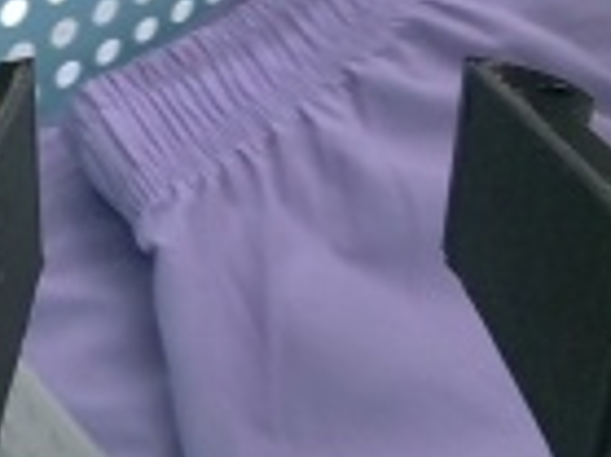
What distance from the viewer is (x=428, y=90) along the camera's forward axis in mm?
276

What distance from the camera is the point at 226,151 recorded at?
0.822 ft

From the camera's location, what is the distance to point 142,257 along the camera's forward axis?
25.7cm

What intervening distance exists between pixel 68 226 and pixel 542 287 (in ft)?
0.604

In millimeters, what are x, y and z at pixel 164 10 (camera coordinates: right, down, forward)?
(-44, -67, 287)

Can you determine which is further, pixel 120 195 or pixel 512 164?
pixel 120 195

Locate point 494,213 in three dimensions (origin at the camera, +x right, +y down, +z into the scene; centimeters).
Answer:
(2.0, -0.2, 10.8)

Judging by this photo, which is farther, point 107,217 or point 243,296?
point 107,217

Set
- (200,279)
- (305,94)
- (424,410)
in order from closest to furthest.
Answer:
(200,279)
(424,410)
(305,94)

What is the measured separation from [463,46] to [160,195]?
0.108 m

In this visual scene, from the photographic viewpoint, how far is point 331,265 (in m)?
0.247

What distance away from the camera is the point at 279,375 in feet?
0.763

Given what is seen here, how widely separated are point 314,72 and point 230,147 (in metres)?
0.039

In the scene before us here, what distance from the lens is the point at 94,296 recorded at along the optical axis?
250 mm

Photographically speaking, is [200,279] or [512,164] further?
[200,279]

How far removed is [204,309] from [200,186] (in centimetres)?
3.4

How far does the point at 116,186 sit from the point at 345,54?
0.083 meters

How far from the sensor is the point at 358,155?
0.261 m

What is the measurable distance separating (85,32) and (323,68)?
0.226 ft

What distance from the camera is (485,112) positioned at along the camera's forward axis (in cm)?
11.0

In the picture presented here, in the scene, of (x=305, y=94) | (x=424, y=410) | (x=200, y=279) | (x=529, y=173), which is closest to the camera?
(x=529, y=173)

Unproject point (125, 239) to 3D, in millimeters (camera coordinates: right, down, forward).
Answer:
(-50, 3, 259)

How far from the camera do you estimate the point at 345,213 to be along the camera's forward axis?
25.4 cm
